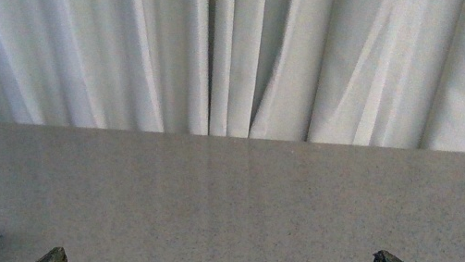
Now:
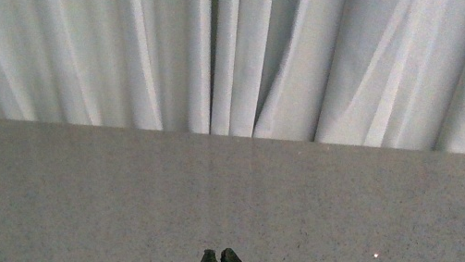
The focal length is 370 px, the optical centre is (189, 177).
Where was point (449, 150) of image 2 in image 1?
[432, 148]
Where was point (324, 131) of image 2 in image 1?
[315, 131]
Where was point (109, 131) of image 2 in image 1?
[113, 134]
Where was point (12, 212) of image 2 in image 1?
[25, 206]
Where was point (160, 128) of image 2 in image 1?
[161, 130]
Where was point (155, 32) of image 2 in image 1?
[157, 40]
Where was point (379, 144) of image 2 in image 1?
[367, 143]
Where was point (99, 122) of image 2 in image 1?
[104, 125]
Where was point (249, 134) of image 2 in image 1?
[245, 135]
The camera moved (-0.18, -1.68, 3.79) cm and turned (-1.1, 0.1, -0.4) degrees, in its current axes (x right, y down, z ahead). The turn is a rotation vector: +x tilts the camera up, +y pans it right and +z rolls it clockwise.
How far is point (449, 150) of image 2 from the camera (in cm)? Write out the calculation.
Match in image 1: (432, 148)
Lens distortion: small
With the camera's turn undone = (432, 148) rotated by (1.1, -0.1, 0.4) degrees = (432, 143)
Disparity in x = 432 - 449 = -17 px
Pixels from centre = 432 - 189 = 243 px
Depth = (focal length × move right - pixels from centre × move ahead) / disparity = (370 × (-0.18) - 243 × 3.79) / (-17) = (-66.6 - 920.97) / (-17) = -987.57 / (-17) = 58.1 cm
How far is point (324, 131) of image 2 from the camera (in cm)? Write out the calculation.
Match in image 1: (315, 131)
Lens distortion: small
With the camera's turn undone = (315, 131) rotated by (1.1, -0.1, 0.4) degrees = (315, 125)
Disparity in x = 315 - 324 = -9 px, too small to triangulate
Depth ≈ 59.9 cm
